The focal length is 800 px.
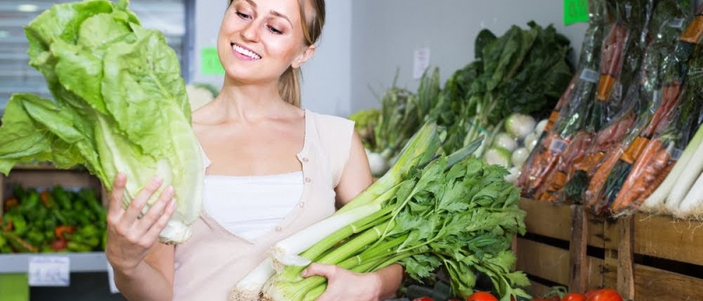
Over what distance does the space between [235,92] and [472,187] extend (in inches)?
27.1

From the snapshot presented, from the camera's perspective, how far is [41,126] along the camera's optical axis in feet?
4.91

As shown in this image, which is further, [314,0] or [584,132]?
[584,132]

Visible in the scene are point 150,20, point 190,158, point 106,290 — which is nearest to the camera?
point 190,158

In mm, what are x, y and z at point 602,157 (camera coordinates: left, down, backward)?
(-828, 22, -2639)

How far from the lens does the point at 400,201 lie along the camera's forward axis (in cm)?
211

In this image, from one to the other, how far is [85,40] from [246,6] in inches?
24.8

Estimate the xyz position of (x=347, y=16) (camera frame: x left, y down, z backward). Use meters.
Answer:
(0.03, -1.06, -6.30)

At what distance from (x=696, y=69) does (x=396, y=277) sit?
109 centimetres

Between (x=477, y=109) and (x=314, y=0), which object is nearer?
(x=314, y=0)

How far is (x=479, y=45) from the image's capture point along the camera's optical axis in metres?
3.83

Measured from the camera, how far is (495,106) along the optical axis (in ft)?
11.5

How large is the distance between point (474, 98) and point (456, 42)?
0.84m

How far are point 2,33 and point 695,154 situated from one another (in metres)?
5.58

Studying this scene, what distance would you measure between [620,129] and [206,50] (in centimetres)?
366

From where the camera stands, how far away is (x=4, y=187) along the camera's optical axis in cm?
482

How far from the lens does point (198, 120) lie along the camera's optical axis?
212 centimetres

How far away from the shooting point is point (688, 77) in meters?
2.39

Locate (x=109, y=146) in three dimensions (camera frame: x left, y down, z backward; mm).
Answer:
(448, -8, -1479)

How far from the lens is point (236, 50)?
76.2 inches

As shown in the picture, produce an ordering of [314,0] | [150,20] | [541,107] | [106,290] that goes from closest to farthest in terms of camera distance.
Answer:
[314,0] → [541,107] → [106,290] → [150,20]

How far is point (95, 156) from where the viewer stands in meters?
1.51

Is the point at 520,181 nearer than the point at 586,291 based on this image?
No
